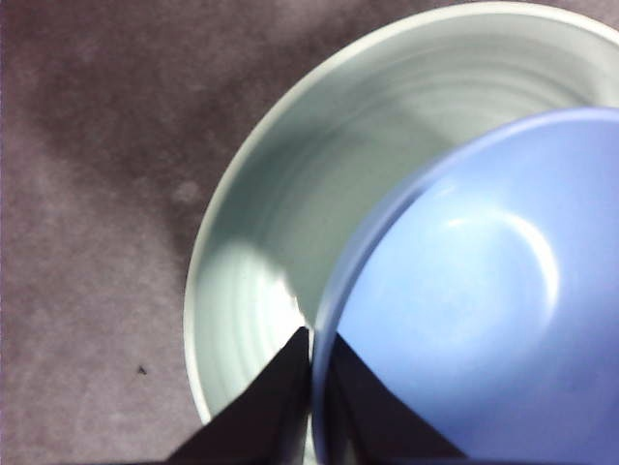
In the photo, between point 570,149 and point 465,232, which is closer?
point 570,149

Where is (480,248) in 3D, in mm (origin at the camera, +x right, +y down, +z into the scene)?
(61, 6, 165)

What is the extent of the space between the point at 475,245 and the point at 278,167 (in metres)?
0.079

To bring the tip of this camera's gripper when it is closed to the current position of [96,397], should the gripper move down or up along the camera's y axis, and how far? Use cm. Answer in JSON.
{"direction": "down", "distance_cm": 3.1}

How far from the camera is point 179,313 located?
160mm

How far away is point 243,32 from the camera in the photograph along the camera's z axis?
0.142 meters

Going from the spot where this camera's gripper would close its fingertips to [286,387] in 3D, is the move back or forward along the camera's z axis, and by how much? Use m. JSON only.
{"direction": "back", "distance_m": 0.036}

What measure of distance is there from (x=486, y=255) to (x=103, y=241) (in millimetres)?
138

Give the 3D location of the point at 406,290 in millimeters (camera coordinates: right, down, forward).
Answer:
(34, 21, 165)

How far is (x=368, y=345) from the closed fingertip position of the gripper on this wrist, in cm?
4.2

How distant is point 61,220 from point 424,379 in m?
0.141

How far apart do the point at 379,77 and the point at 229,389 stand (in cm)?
12.0

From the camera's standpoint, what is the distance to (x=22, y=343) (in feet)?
0.507

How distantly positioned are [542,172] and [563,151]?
0.48 inches

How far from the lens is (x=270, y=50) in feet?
0.475

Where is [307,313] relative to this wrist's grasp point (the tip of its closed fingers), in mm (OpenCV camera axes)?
(-5, 0, 38)

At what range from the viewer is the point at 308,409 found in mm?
106

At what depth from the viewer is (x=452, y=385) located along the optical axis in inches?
6.66

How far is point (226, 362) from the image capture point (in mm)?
149

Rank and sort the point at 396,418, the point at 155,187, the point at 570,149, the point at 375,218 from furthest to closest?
1. the point at 155,187
2. the point at 570,149
3. the point at 375,218
4. the point at 396,418

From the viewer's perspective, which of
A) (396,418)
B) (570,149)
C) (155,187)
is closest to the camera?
(396,418)

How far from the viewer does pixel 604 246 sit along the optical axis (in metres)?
0.151

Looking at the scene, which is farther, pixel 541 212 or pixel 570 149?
pixel 541 212

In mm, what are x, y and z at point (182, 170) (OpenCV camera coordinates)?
(-46, -21, 150)

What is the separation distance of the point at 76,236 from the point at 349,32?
0.376ft

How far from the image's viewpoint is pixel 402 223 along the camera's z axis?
15.8 centimetres
